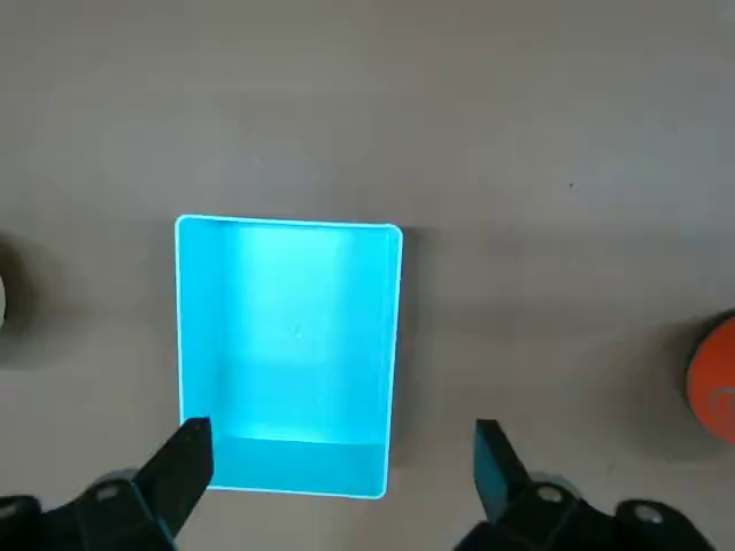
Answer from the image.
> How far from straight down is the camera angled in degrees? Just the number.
9
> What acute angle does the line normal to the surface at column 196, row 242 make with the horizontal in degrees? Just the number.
5
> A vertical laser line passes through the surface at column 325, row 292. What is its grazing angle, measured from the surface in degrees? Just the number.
90
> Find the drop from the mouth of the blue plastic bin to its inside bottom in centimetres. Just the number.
10
